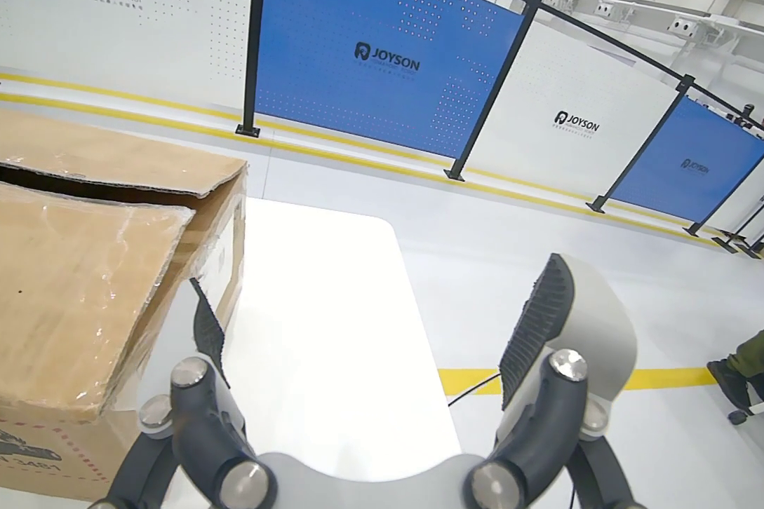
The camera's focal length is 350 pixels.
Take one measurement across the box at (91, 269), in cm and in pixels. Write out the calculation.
Physical size: about 27.4 cm
Edges: (85, 498), (95, 128)
Size in the image = sqrt((95 - 85)^2 + (498 - 128)^2) = 370 px
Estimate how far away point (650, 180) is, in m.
2.722
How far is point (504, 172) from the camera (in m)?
2.558
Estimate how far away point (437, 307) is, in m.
1.373
